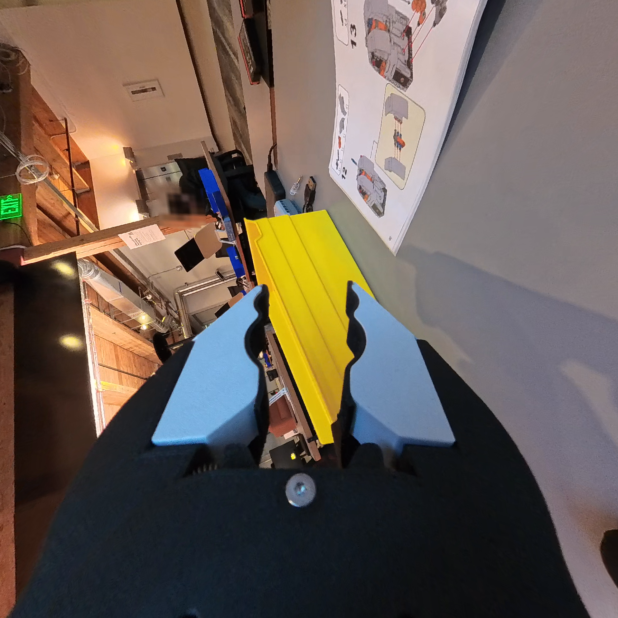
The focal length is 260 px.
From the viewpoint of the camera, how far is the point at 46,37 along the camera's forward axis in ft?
14.32

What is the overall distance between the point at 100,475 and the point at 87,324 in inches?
133.40

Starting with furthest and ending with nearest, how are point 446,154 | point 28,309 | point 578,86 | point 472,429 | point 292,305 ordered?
point 28,309 → point 292,305 → point 446,154 → point 578,86 → point 472,429

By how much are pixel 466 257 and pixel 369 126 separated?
0.405ft

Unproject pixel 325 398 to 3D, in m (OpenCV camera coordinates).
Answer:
(0.015, 0.080, 0.232)

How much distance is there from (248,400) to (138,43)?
7500 mm

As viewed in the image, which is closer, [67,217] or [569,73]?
[569,73]

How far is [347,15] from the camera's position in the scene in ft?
0.54

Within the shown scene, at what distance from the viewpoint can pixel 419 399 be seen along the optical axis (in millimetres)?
72

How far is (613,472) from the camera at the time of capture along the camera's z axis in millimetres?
126

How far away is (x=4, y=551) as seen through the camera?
186.3 centimetres

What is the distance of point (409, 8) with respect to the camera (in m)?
0.12

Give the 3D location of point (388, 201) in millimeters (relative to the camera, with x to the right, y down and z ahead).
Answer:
(64, -87, 208)

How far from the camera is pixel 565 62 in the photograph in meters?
0.09

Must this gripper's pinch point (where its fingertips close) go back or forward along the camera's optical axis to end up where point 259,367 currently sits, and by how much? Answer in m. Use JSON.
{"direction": "back", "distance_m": 0.070}

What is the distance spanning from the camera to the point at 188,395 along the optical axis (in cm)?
7.3

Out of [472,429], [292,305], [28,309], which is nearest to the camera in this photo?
[472,429]

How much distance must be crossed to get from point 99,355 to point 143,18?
19.512 ft

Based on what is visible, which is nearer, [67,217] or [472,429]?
[472,429]

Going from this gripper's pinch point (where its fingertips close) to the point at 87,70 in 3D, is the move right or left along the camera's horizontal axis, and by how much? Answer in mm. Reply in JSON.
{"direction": "left", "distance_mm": 4126}

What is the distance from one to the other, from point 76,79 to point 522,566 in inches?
308.69

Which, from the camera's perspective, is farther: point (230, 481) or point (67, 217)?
point (67, 217)

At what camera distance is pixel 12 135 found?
11.266ft

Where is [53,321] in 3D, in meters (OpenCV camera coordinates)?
(-2.539, 0.123, 2.578)

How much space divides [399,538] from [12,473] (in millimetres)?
3334

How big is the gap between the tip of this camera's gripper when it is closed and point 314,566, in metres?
0.12

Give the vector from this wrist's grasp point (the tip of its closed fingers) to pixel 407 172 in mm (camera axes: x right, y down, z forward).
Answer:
(68, -80, 26)
